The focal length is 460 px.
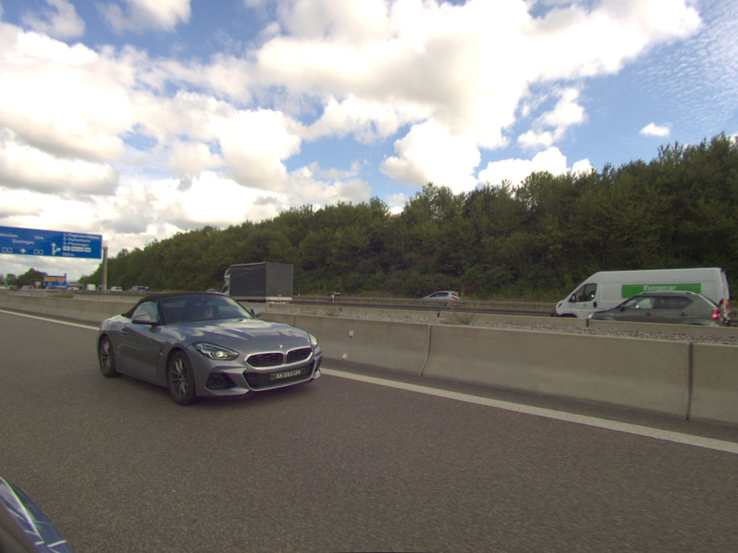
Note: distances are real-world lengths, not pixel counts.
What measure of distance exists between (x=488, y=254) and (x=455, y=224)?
5990mm

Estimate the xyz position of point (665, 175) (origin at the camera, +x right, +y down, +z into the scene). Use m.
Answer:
(29.23, -9.71, 44.33)

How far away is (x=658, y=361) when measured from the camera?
5.09 meters

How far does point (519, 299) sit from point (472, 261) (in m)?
9.92

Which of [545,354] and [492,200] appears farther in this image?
[492,200]

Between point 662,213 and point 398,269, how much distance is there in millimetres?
33580

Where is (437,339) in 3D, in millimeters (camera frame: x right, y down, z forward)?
(1088, 957, 7181)

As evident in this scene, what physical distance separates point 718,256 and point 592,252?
12775 millimetres

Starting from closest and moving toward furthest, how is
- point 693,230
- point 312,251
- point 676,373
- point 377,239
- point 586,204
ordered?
point 676,373 < point 693,230 < point 586,204 < point 377,239 < point 312,251

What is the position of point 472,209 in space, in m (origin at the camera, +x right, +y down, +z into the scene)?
(15.60, -9.74, 68.60)

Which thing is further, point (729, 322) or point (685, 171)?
point (685, 171)

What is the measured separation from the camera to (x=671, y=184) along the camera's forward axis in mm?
42507

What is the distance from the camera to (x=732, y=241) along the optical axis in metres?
42.0

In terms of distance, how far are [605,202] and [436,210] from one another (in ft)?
106

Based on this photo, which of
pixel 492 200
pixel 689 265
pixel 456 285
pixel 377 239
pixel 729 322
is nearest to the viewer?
pixel 729 322

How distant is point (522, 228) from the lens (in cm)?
6480

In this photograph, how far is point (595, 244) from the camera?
52532 mm

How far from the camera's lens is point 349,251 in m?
72.2

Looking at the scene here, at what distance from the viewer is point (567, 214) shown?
51.2m

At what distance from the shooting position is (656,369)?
16.6 feet

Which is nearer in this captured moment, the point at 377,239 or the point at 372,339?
the point at 372,339

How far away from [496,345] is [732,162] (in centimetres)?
5039

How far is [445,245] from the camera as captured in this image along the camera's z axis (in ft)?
210
